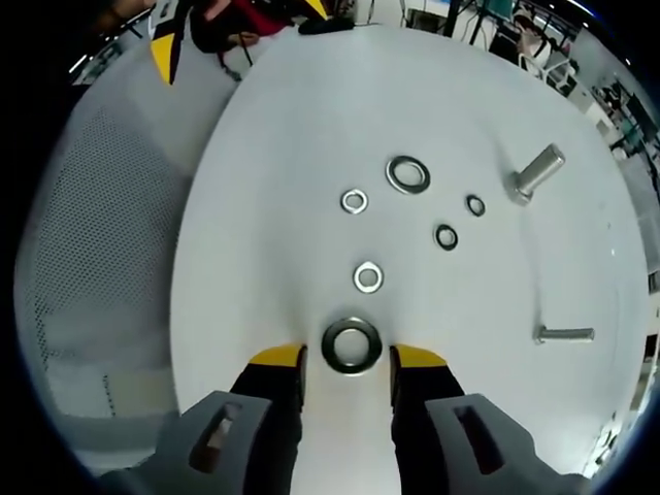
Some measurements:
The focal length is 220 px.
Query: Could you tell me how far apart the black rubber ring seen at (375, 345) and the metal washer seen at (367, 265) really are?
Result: 49 mm
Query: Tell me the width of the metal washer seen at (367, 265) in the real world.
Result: 18 mm
